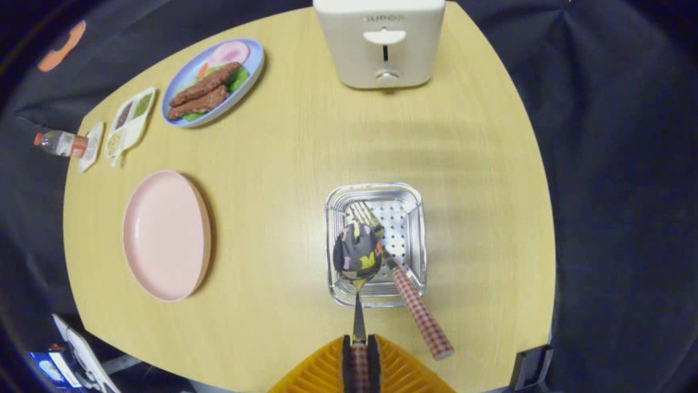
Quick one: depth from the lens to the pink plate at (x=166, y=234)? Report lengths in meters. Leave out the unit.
0.330
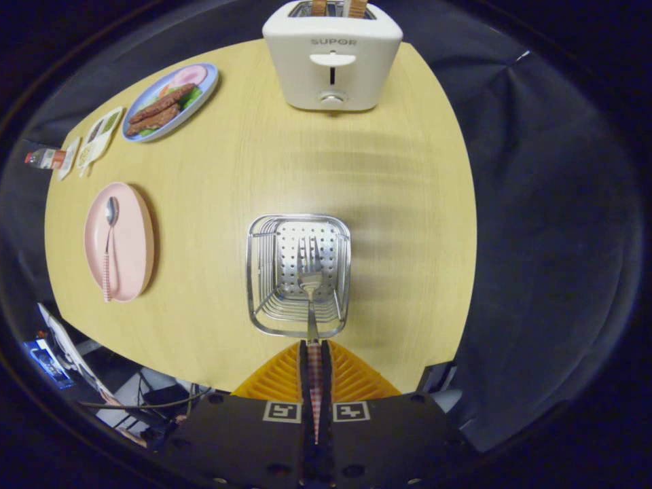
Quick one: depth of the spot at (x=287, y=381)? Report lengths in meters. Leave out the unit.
0.085
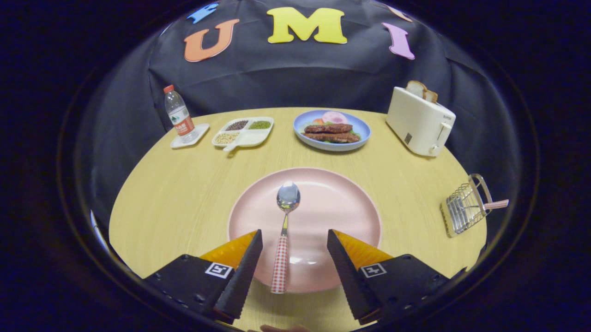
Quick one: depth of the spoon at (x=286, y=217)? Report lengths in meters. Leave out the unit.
0.201
